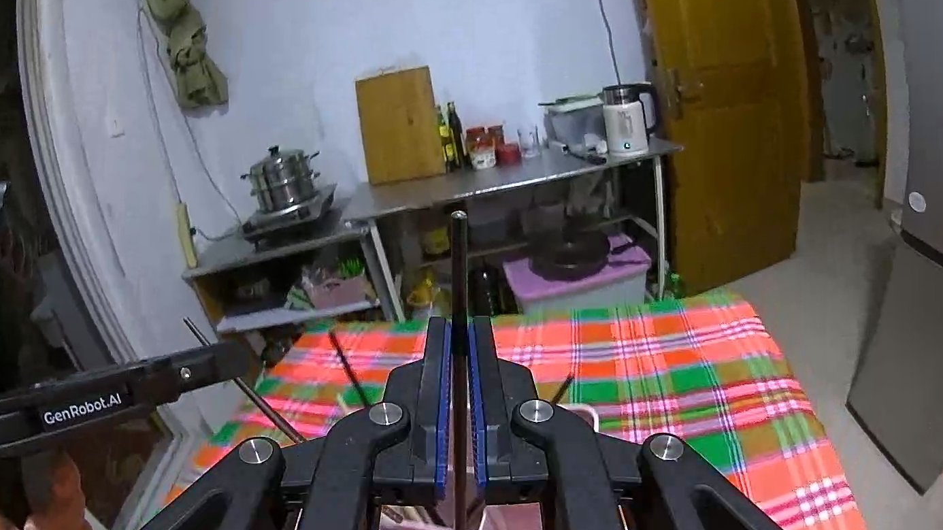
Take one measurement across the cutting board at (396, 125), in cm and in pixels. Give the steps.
Physical span: about 32.0 cm
Edges: (361, 132), (437, 119)
Span in pixels = sqrt((437 - 361)^2 + (132 - 119)^2) = 77 px
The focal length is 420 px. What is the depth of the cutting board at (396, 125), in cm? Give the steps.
Distance = focal length * physical span / span in pixels = 420 * 32.0 / 77 = 174.5 cm
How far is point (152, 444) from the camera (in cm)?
116.6
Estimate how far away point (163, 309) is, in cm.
116.7
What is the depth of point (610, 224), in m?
1.655
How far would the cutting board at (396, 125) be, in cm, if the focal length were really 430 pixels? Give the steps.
Distance = focal length * physical span / span in pixels = 430 * 32.0 / 77 = 178.7 cm
